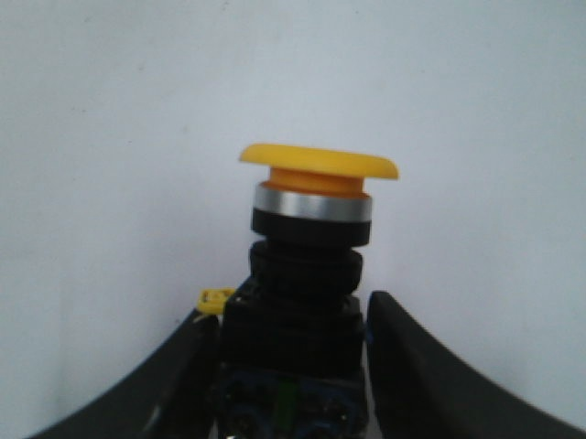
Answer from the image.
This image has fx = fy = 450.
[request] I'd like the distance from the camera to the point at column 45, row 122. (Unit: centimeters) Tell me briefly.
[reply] Estimated at 15.6 cm.
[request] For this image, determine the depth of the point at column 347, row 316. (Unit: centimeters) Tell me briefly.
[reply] Around 9.8 cm.
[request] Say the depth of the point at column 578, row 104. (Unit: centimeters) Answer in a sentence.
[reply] The camera is 16.4 cm from the point at column 578, row 104.
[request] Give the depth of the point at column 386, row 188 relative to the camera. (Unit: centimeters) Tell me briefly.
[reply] It's 16.1 cm away.
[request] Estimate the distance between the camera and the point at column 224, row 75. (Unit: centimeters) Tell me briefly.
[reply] 15.8 cm from the camera.
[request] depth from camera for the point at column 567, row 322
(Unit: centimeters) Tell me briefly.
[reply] That's 16.5 cm.
